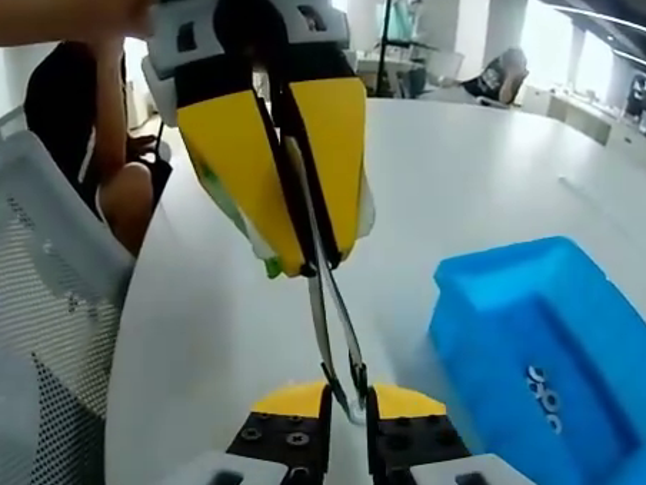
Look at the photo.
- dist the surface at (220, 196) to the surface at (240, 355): 119 millimetres.
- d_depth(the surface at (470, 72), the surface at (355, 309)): 2888 millimetres.
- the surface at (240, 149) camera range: 71 millimetres.
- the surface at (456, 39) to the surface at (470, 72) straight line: 642 millimetres.
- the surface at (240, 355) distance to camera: 163 millimetres.
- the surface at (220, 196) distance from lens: 74 millimetres.
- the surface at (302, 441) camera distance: 68 millimetres.
